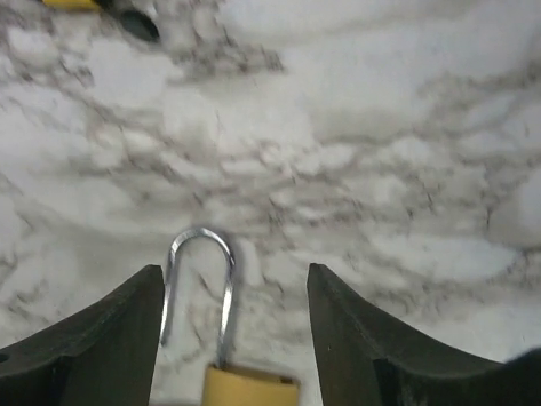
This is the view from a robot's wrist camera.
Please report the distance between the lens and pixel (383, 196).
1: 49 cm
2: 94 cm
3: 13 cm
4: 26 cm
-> 4
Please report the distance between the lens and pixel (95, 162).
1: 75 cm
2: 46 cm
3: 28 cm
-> 3
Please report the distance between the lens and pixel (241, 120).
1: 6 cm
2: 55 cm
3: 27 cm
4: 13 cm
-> 3
